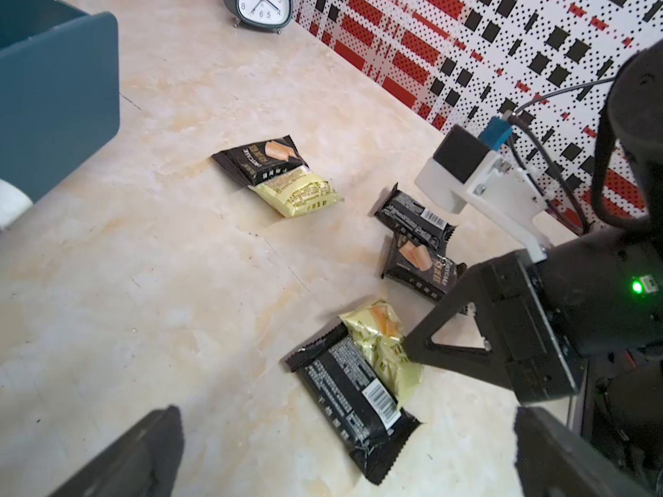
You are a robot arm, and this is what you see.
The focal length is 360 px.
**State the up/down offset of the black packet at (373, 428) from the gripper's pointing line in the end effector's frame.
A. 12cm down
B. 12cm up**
A. 12cm down

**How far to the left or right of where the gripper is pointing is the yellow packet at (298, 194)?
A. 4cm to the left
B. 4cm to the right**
A. 4cm to the left

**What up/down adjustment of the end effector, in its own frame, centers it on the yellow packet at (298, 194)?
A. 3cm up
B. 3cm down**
B. 3cm down

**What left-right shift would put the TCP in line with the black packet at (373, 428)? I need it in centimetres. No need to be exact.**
2cm to the right

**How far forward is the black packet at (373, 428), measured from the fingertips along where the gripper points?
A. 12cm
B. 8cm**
B. 8cm

